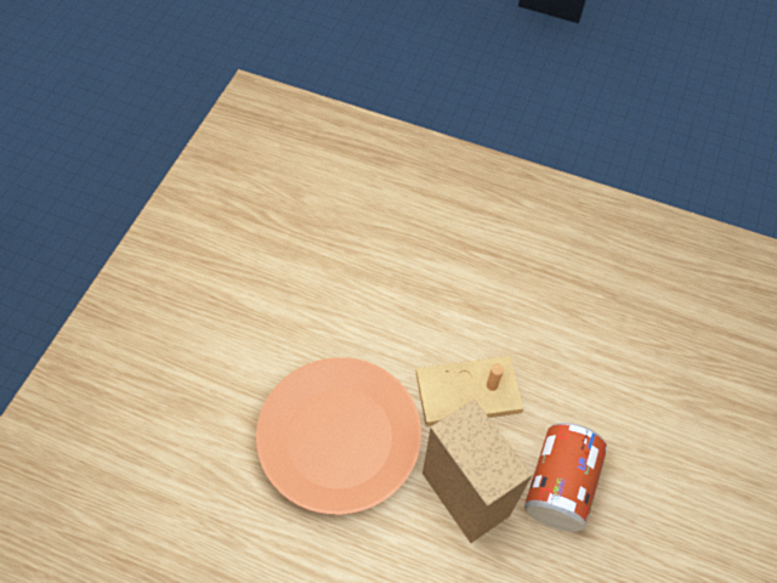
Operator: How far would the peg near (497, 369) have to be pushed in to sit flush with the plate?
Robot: 2.0 inches
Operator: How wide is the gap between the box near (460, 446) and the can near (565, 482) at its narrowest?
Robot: 0.5 inches
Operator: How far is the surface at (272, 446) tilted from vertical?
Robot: 61 deg
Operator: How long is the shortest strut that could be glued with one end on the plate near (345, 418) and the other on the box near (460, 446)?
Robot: 0.4 inches
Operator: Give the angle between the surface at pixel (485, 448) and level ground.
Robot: 0 deg
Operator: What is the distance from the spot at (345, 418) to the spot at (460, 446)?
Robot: 8.8 inches
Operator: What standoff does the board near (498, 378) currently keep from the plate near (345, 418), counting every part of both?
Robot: 0.5 inches
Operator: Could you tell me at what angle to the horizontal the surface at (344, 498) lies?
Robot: 29 deg
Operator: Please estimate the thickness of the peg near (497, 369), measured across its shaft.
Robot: 0.6 inches
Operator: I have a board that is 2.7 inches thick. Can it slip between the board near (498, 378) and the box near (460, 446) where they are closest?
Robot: No
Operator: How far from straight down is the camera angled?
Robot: 30 deg
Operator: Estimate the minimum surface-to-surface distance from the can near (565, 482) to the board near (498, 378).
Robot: 1.8 inches
